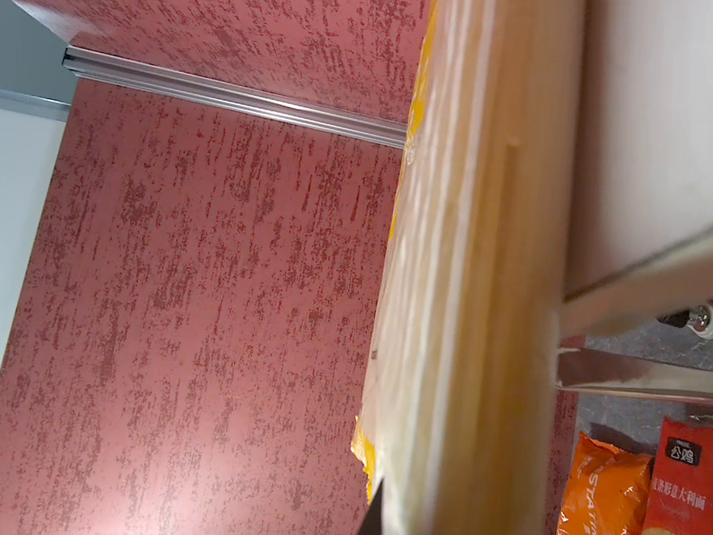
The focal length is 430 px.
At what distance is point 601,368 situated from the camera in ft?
0.968

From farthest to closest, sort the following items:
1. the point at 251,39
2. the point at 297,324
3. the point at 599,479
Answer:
the point at 297,324
the point at 251,39
the point at 599,479

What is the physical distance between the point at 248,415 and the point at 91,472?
0.243m

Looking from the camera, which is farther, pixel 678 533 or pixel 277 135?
pixel 277 135

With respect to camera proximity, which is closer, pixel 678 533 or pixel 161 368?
pixel 678 533

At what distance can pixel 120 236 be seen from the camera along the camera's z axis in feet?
2.652

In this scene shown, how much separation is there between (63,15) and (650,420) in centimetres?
94.9

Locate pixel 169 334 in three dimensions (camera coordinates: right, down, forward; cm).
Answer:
(-29.9, 10.3, 79.5)

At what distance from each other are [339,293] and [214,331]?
212 millimetres

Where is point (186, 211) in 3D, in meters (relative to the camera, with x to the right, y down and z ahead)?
(-0.281, -0.092, 0.807)

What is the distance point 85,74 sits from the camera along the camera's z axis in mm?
809

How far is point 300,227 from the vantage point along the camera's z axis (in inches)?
31.42

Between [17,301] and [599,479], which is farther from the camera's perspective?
[17,301]

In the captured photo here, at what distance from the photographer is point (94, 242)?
2.655 ft

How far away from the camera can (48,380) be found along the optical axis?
79.9cm

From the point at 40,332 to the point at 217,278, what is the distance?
274mm

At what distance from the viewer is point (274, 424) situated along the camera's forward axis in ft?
2.555

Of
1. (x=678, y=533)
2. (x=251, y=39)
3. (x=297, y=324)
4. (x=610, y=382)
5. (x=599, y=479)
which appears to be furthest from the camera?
(x=297, y=324)

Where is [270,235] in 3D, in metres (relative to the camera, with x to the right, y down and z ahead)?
(-0.141, -0.054, 0.799)

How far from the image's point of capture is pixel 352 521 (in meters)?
0.764

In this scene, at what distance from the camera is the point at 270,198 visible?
0.803 metres

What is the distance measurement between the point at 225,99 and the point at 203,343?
391mm

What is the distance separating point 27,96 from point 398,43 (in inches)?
26.49
